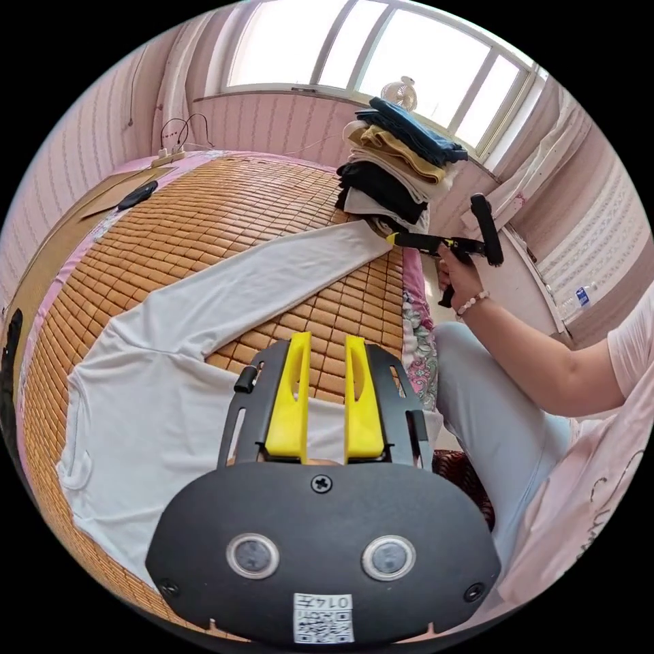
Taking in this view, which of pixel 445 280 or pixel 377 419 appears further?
pixel 445 280

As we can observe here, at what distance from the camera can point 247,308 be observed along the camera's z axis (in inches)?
10.18

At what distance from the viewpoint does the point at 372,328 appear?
0.296 m

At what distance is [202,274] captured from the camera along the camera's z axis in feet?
0.868

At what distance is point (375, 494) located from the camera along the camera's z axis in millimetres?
42

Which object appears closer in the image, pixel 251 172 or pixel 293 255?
pixel 293 255

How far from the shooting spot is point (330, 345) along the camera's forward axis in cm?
26.3

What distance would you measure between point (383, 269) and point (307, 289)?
172mm

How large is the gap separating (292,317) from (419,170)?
14.97 inches

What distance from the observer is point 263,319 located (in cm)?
25.7

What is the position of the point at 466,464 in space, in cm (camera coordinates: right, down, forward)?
(31.3, 30.2, 31.2)

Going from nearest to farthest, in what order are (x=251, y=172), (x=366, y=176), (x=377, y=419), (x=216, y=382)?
(x=377, y=419)
(x=216, y=382)
(x=366, y=176)
(x=251, y=172)

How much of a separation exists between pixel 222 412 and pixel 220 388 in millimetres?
28

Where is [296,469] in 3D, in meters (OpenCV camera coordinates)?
(-0.010, 0.041, 0.048)

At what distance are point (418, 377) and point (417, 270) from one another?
0.265m

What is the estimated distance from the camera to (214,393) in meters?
0.193

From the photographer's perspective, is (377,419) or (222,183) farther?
(222,183)

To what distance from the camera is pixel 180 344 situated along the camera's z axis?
8.23 inches

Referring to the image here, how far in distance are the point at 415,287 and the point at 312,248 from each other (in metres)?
0.228

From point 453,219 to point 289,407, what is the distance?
1.631 m

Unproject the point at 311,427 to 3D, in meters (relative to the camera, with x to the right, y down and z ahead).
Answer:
(-0.022, 0.108, 0.203)

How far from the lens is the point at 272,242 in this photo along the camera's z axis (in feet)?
1.075

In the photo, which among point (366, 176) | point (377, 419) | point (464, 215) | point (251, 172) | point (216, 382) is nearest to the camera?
point (377, 419)
